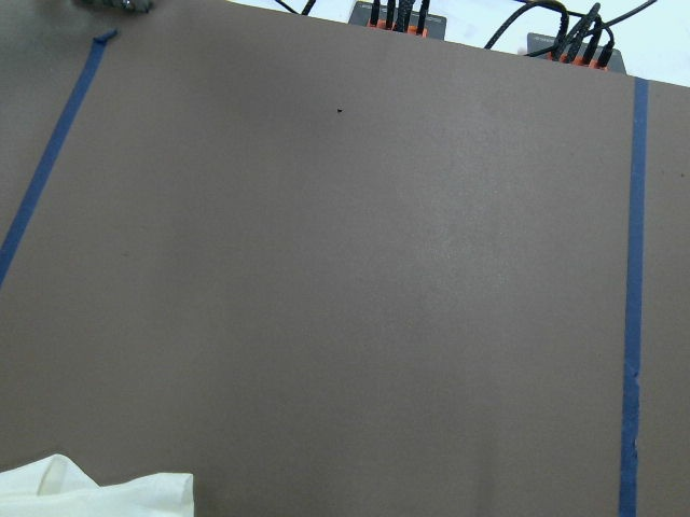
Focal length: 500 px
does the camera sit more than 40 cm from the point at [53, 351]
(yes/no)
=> No
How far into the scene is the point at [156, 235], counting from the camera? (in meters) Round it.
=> 0.32 m
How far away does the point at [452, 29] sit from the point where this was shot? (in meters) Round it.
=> 0.50 m
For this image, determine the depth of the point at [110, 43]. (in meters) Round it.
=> 0.37 m
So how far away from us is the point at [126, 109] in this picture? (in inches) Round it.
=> 14 in
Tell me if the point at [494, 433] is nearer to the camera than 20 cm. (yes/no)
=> No
